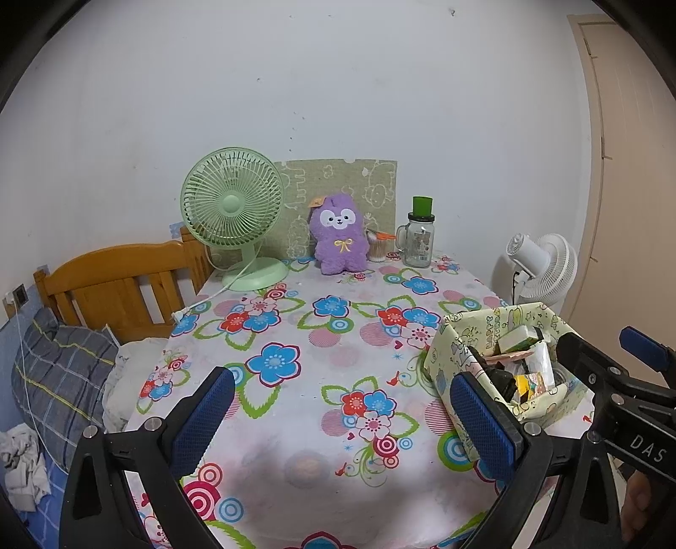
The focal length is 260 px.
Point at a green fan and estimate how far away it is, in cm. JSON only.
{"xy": [233, 191], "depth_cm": 43.7}
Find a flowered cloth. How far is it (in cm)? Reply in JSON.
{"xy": [336, 447], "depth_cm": 25.2}
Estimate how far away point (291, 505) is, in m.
0.188
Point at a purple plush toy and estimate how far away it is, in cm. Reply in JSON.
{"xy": [336, 221], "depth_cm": 63.4}
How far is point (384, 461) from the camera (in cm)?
23.3
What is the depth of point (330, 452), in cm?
24.6
